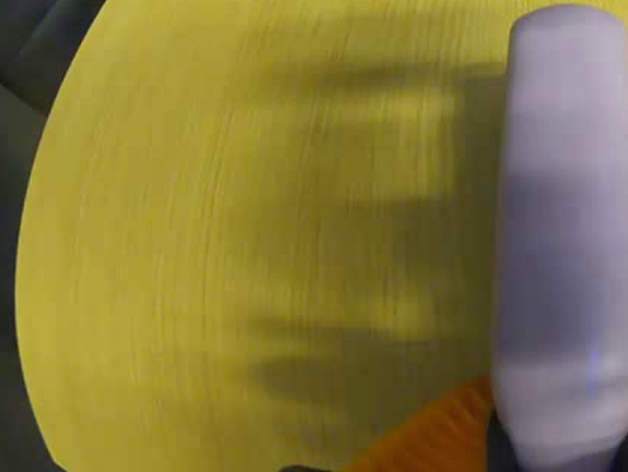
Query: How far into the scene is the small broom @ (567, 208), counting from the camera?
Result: 0.099 m
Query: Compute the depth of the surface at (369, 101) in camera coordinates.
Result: 0.197 m
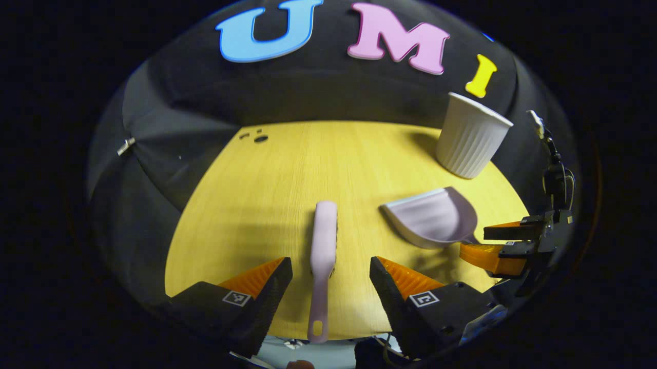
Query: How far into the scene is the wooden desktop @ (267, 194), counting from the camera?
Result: 0.227 m
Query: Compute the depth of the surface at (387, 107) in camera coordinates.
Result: 0.397 m
